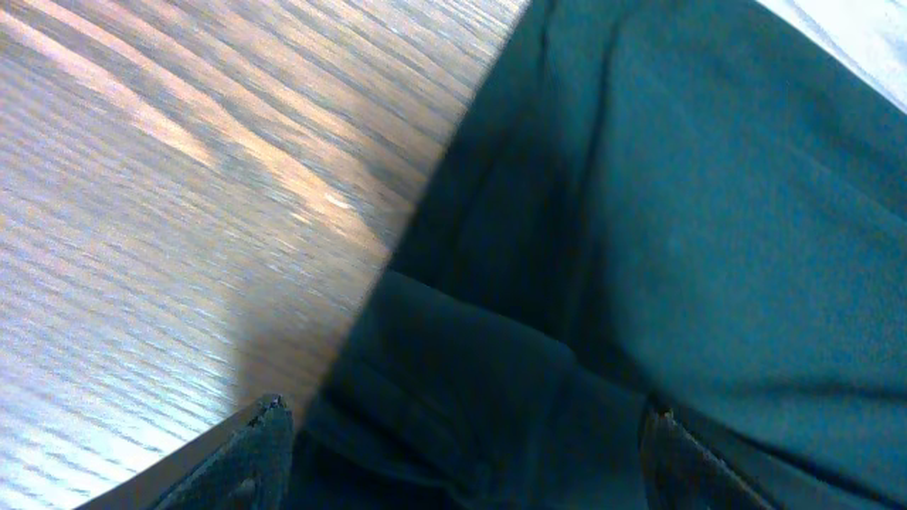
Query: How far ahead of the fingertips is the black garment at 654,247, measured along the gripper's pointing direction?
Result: 0.09 m.
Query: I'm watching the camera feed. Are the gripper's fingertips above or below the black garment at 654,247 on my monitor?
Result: Below.
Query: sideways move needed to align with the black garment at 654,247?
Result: Right: 0.08 m.
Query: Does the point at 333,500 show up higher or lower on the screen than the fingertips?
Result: Lower.
